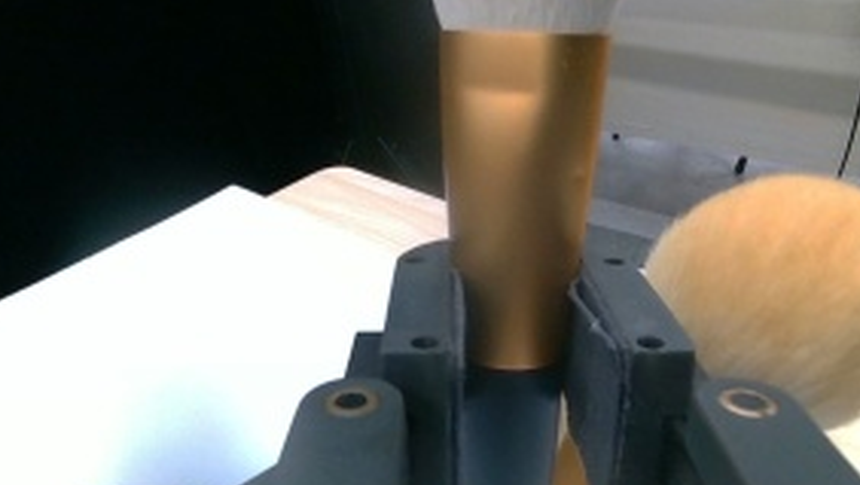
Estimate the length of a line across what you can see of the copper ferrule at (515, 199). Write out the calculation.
Physical size ~ 1.6 cm
Edges: (449, 199), (587, 199)
Apparent size = 587 - 449 = 138 px
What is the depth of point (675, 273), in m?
0.12
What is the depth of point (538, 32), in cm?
6.6
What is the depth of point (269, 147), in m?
1.49
